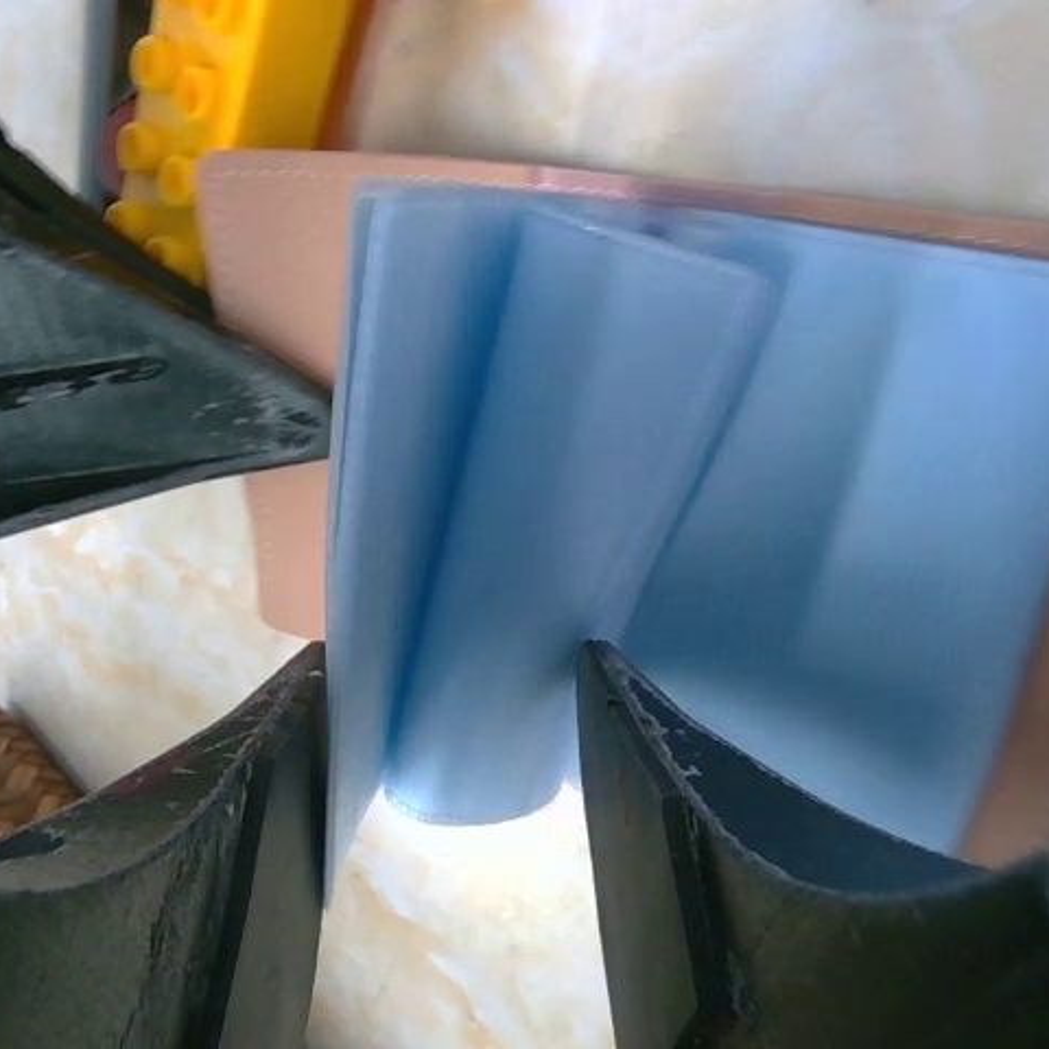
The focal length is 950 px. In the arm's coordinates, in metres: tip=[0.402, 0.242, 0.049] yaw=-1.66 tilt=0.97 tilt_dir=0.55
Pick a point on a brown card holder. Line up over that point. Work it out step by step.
Brown card holder: at (276, 195)
Where the gripper would land: (488, 652)
Gap right in the picture: about -0.040 m
Gap up in the picture: about 0.075 m
Picture right, in the arm's axes = (cos(yaw), sin(yaw)) = (cos(-1.66), sin(-1.66)) = (-0.089, -0.996)
Picture up, in the arm's axes = (-sin(yaw), cos(yaw)) = (0.996, -0.089)
Move = gap right * picture right + gap up * picture up = -0.040 * (-0.089, -0.996) + 0.075 * (0.996, -0.089) = (0.078, 0.033) m
Goal = tip + move = (0.402, 0.242) + (0.078, 0.033) = (0.480, 0.275) m
Length of the move = sqrt(0.078^2 + 0.033^2) = 0.085 m
Lined up already (within 0.02 m)? 0.085 >= 0.02, so no
